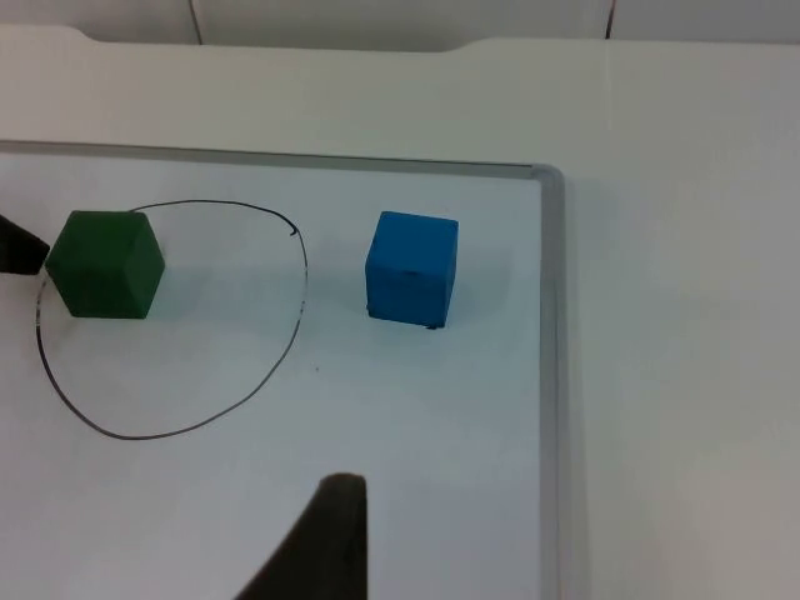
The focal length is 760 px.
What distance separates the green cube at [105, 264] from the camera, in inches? I'd estimate 17.9 inches.
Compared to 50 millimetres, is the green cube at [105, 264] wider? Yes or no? yes
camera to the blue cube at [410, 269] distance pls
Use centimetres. Estimated at 44.5 centimetres.
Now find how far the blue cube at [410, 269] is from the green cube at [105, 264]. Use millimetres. My estimate is 181 millimetres.
